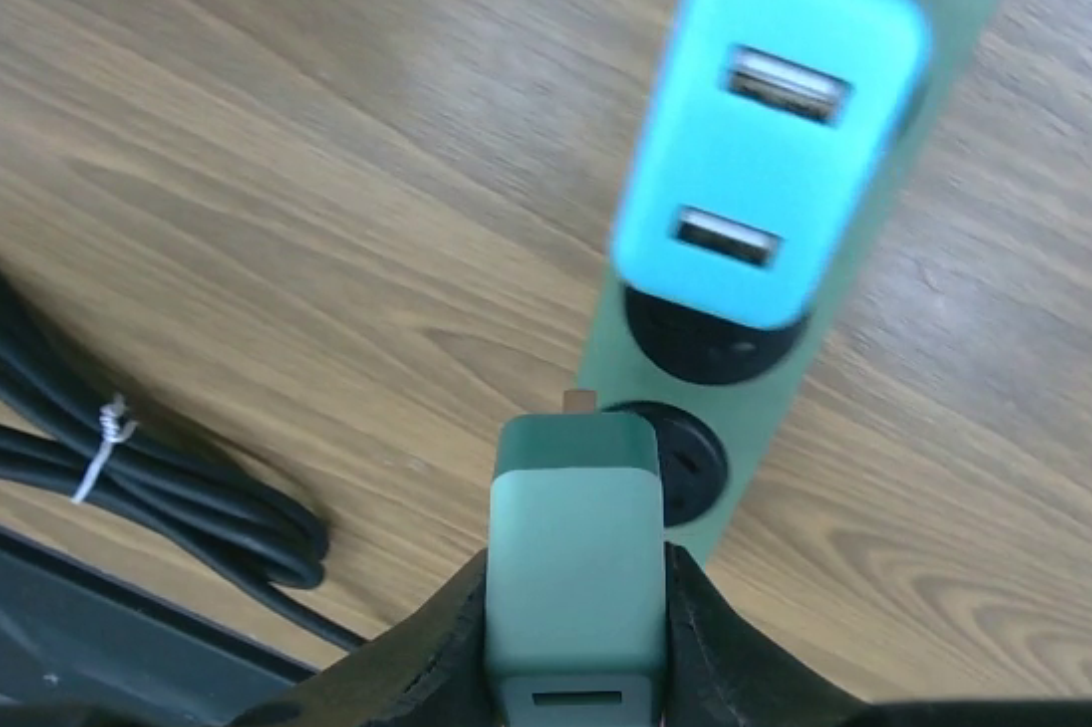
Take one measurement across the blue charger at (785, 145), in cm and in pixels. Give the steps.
True size ≈ 2.4 cm
Opposite edges: (653, 104), (871, 173)
Size in the image = √((871 − 653)² + (173 − 104)²) = 229 px
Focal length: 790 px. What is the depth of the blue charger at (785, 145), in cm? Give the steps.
Distance from the camera = focal length × true size ÷ size in the image = 790 × 2.4 ÷ 229 = 8.3 cm
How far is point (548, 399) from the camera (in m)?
0.213
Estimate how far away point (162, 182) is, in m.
0.196
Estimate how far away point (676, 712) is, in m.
0.115
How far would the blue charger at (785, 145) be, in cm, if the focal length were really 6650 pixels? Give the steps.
Distance from the camera = focal length × true size ÷ size in the image = 6650 × 2.4 ÷ 229 = 69.7 cm
